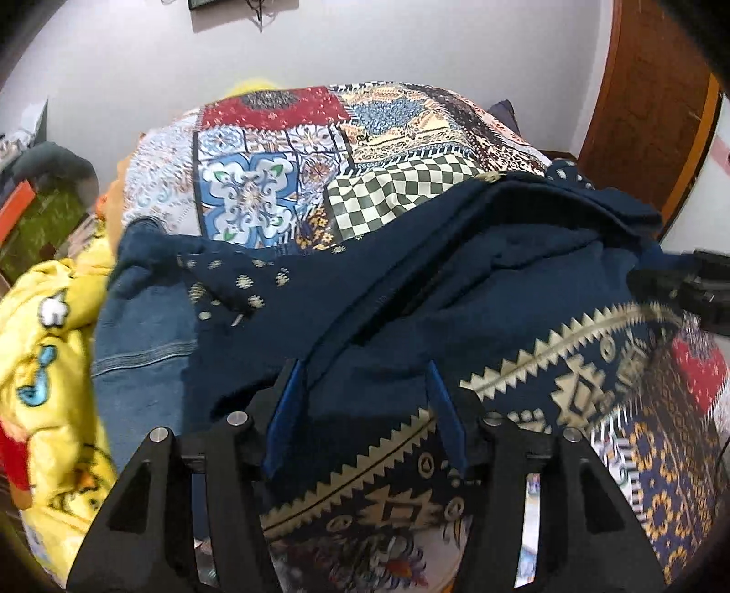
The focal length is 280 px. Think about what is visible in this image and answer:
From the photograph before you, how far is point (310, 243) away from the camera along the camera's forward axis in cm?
27.7

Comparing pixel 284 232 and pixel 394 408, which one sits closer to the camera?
pixel 394 408

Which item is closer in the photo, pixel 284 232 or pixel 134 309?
pixel 134 309

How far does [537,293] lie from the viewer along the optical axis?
0.12 meters

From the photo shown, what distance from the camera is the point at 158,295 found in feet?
0.71

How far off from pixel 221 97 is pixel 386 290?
1.19 m

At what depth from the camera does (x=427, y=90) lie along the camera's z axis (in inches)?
17.87

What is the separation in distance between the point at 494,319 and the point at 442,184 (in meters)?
0.21

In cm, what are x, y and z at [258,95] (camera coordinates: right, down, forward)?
(-18.9, -35.1, 37.6)

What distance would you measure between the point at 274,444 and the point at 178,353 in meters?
0.19

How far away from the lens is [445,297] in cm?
12.6

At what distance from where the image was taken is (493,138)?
0.41 m

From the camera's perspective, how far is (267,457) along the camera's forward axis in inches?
2.46

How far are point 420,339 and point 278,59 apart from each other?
1.19 m

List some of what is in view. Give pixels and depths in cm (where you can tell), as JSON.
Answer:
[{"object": "yellow cartoon blanket", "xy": [41, 328]}, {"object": "patchwork bedspread", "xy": [274, 182], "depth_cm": 31.7}, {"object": "large navy garment", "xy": [479, 273], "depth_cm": 12.6}]

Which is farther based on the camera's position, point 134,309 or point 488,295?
point 134,309

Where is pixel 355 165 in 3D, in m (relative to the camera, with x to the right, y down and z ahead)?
(-0.013, -0.152, 0.308)

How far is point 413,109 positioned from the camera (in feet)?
1.19
